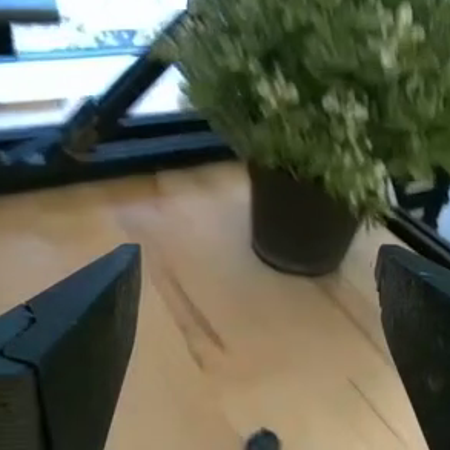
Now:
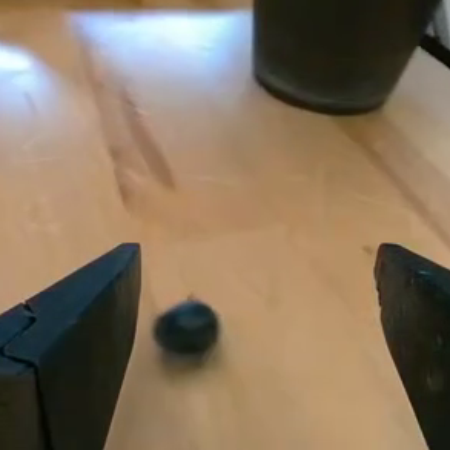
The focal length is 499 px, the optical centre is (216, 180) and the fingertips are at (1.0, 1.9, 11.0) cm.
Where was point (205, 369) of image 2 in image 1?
out of view
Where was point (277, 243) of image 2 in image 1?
[298, 385]
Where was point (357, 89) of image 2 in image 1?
[324, 262]
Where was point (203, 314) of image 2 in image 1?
[270, 437]
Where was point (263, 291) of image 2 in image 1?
[298, 422]
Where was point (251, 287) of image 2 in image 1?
[290, 417]
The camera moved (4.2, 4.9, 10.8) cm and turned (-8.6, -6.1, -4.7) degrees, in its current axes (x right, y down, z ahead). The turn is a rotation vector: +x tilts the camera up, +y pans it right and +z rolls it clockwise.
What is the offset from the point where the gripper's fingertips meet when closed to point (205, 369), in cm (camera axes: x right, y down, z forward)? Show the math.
Match in image 1: out of view, so can't triangulate
Estimated depth ≈ 11.9 cm
Right of the camera = (x - centre x) · depth / focal length = (205 - 216) · 11.9 / 499 = -0.3 cm
Down from the camera = (y - centre y) · depth / focal length = (369 - 180) · 11.9 / 499 = 4.5 cm
Offset = (right, down, depth) - fingertips = (-0.3, 4.5, 11.9) - (1.0, 1.9, 11.0) = (-1.3, 2.6, 0.9) cm
Between the fingers? no
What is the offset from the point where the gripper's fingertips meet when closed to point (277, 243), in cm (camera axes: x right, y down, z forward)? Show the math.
Match in image 1: (298, 385)
Lens distortion: small
Without the rotation = (298, 385) rotated by (8.6, 6.1, 4.7) degrees = (334, 313)
Disparity in y = 313 - 243 = 70 px
Pixels from centre = 313 - 180 = 133 px
Depth = (focal length · move down - pixels from centre · move ahead) / disparity = (499 · 4.9 - 133 · 10.8) / 70 = (2445.1 - 1436.4) / 70 = 1008.7 / 70 = 14.4 cm
Right of the camera = (x - centre x) · depth / focal length = (277 - 216) · 14.4 / 499 = 1.8 cm
Down from the camera = (y - centre y) · depth / focal length = (243 - 180) · 14.4 / 499 = 1.8 cm
Offset = (right, down, depth) - fingertips = (1.8, 1.8, 14.4) - (1.0, 1.9, 11.0) = (0.8, -0.1, 3.4) cm
Between the fingers? no
